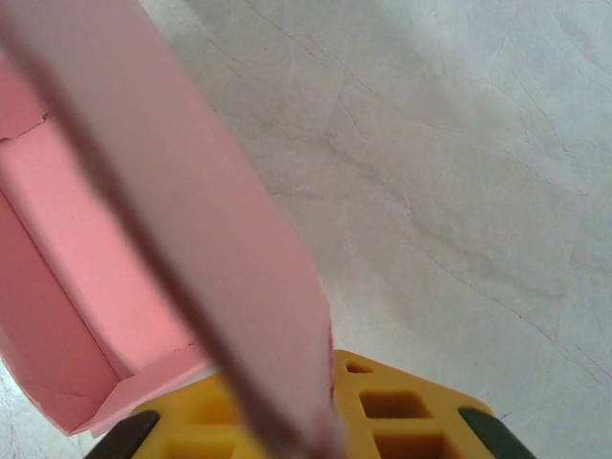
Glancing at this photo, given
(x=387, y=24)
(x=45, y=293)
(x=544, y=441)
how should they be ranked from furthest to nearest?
(x=387, y=24), (x=544, y=441), (x=45, y=293)

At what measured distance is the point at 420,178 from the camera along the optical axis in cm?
20.4

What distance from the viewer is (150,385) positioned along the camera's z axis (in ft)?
0.491

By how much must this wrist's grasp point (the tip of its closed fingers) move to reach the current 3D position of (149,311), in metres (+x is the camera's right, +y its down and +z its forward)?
(-0.072, 0.002, 0.082)

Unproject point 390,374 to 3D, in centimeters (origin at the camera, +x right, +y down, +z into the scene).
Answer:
(1.8, 2.9, 7.7)

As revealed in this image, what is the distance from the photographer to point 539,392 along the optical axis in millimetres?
193

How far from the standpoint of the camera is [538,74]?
0.712 ft

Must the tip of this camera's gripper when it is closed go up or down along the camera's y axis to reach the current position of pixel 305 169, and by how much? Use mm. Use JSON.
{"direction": "up", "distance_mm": 68}

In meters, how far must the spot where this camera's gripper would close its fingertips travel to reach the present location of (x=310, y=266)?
0.102

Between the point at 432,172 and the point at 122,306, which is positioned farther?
the point at 432,172

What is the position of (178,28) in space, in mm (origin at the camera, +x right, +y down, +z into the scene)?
(-68, -113, 207)

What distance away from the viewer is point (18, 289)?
15.6 cm

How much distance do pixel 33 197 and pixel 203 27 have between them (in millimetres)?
126

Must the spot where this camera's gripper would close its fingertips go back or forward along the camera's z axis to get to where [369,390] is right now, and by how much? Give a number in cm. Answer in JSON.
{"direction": "back", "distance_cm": 2.2}

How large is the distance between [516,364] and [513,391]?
0.045 ft

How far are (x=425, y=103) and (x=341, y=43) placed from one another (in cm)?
5.8

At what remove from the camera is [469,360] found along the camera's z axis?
0.632 ft

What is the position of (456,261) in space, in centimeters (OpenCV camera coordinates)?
(8.2, 1.6, 19.9)

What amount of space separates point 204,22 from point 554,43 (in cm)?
20.4

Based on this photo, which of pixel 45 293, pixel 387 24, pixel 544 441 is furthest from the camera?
pixel 387 24

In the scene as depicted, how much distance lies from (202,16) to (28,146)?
11.4cm

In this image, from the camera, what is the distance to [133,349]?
6.73 inches

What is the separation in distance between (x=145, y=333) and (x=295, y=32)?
0.178m

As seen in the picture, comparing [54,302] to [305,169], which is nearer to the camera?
[54,302]

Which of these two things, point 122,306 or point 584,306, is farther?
point 584,306

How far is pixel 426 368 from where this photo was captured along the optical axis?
191 millimetres

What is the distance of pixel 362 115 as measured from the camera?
207 millimetres
